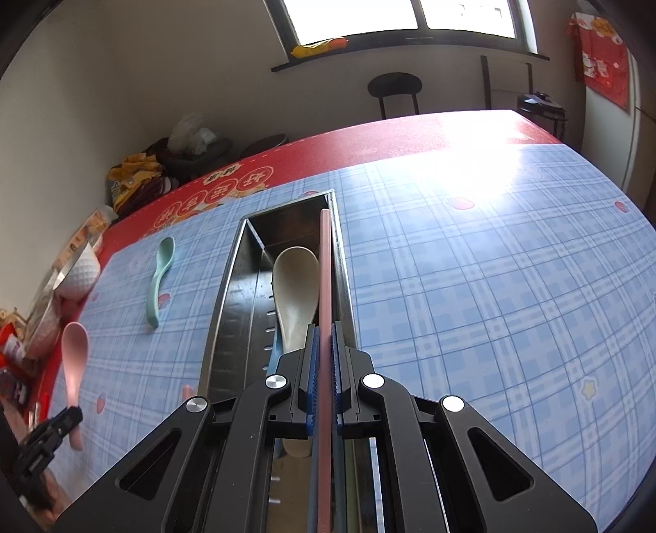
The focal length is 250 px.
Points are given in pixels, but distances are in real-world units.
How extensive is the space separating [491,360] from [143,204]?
3.246 ft

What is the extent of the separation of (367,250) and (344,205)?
0.265 ft

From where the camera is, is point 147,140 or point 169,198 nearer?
point 169,198

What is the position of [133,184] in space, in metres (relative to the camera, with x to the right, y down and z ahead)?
(-0.712, -0.328, 0.709)

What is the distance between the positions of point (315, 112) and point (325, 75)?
0.193 meters

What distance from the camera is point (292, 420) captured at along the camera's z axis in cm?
6.5

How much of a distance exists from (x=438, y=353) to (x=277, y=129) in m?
1.234

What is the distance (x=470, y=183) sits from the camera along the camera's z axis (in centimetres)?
24.4

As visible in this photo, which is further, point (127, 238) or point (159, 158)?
point (159, 158)

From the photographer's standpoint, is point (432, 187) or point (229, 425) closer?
point (229, 425)

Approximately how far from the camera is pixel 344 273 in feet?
0.508

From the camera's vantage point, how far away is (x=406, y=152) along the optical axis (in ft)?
1.076

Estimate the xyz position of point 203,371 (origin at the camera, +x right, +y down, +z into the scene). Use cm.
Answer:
(-7.4, 6.1, 13.4)

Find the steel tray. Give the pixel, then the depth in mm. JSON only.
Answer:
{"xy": [224, 312], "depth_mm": 168}

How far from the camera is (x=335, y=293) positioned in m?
0.149

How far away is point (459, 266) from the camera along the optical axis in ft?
0.589

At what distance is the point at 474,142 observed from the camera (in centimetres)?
30.7

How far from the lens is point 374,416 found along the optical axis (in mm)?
68
